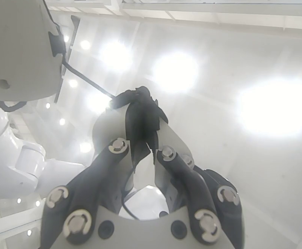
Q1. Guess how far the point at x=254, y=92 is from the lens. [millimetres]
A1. 3989 millimetres

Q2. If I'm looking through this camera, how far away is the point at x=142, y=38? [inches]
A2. 195.6 inches

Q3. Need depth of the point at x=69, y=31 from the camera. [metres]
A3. 6.282 metres

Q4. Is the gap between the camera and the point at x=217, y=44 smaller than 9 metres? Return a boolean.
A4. True

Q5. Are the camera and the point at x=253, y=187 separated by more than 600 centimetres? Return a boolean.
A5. False

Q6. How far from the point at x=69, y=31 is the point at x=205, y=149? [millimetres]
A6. 6611 millimetres

